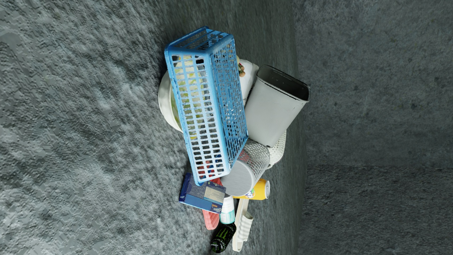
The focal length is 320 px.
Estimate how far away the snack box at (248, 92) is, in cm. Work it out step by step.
Edge pixels: (254, 79), (244, 105)
True size ≈ 10.9 cm
Size in the image = √((254 − 244)² + (105 − 79)²) = 28 px
Distance from the camera = focal length × true size ÷ size in the image = 320 × 10.9 ÷ 28 = 124.6 cm
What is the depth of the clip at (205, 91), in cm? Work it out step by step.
Edge pixels: (200, 65), (209, 116)
True size ≈ 15.7 cm
Size in the image = √((209 − 200)² + (116 − 65)²) = 52 px
Distance from the camera = focal length × true size ÷ size in the image = 320 × 15.7 ÷ 52 = 96.6 cm
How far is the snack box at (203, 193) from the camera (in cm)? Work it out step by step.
Edge pixels: (182, 186), (223, 199)
True size ≈ 12.3 cm
Size in the image = √((223 − 182)² + (199 − 186)²) = 43 px
Distance from the camera = focal length × true size ÷ size in the image = 320 × 12.3 ÷ 43 = 91.5 cm
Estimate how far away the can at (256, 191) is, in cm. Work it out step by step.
Edge pixels: (234, 198), (264, 179)
True size ≈ 13.4 cm
Size in the image = √((264 − 234)² + (198 − 179)²) = 36 px
Distance from the camera = focal length × true size ÷ size in the image = 320 × 13.4 ÷ 36 = 119.1 cm
